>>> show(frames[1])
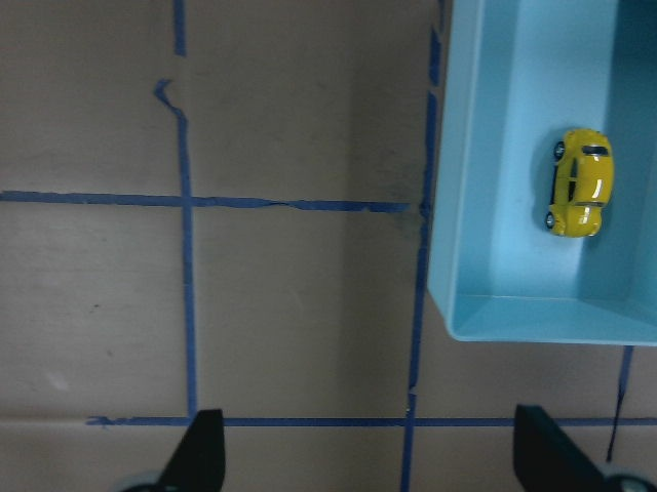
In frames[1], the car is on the right.
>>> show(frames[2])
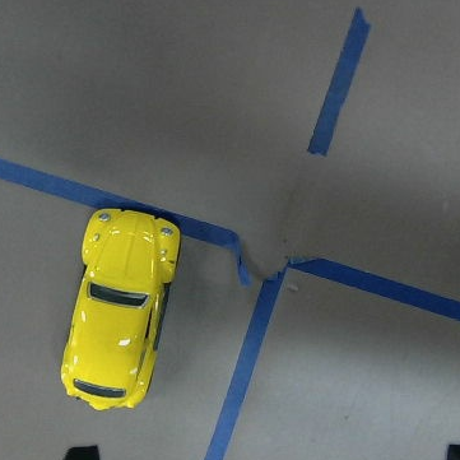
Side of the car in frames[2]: left.
